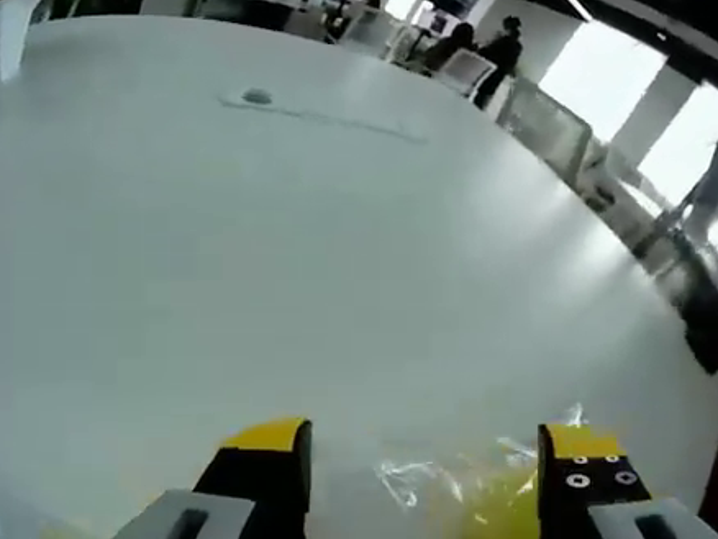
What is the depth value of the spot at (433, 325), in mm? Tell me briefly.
Depth: 219mm.
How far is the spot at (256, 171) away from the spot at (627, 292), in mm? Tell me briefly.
About 499mm, straight-line.
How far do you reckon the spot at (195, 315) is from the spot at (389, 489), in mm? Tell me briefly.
roughly 124mm
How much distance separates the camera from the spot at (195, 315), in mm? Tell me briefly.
Estimated at 164mm.
